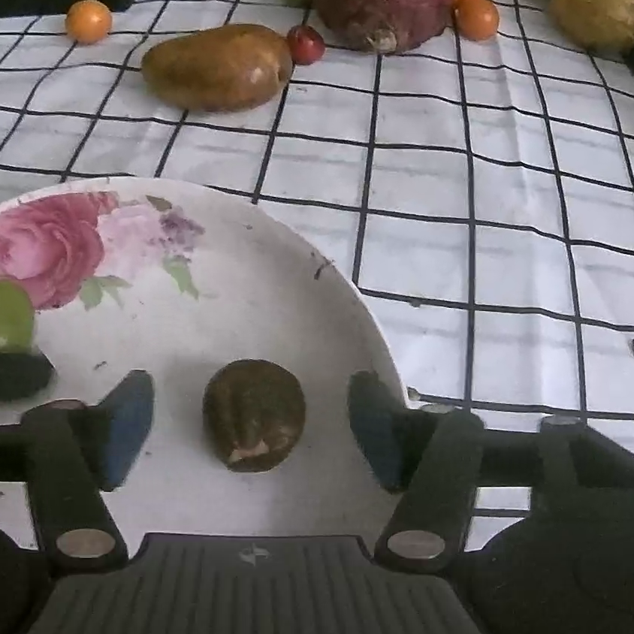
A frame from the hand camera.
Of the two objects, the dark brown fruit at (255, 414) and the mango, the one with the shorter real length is the dark brown fruit.
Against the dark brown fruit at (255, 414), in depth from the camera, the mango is farther.
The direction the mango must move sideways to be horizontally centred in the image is right.
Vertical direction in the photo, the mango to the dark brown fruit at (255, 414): down.
